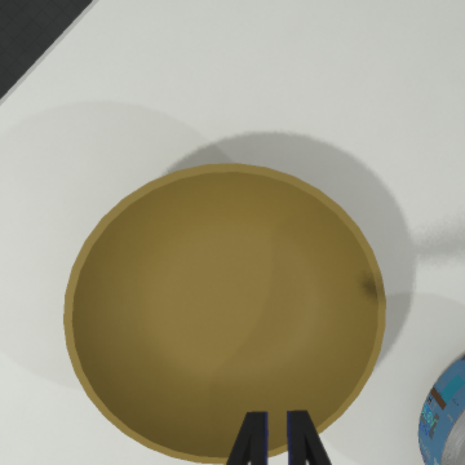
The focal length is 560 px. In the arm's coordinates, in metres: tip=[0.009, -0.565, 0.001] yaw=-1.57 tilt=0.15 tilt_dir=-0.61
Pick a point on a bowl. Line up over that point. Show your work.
Bowl: at (222, 309)
Going straight down, the gripper lands at: (257, 308)
Offset right in the picture ≈ -0.014 m
Offset up in the picture ≈ 0.001 m
Picture right, in the arm's axes = (cos(yaw), sin(yaw)) = (cos(-1.57), sin(-1.57)) = (0.001, -1.000)
Picture up, in the arm's axes = (-sin(yaw), cos(yaw)) = (1.000, 0.001)
Move = offset right · picture right + offset up · picture up = -0.014 · (0.001, -1.000) + 0.001 · (1.000, 0.001) = (0.001, 0.014) m
Target = tip + move = (0.009, -0.565) + (0.001, 0.014) = (0.010, -0.551) m
Distance to move = √(0.001² + 0.014²) = 0.014 m
Lined up before the move (within 0.02 m)? 0.014 < 0.02, so yes
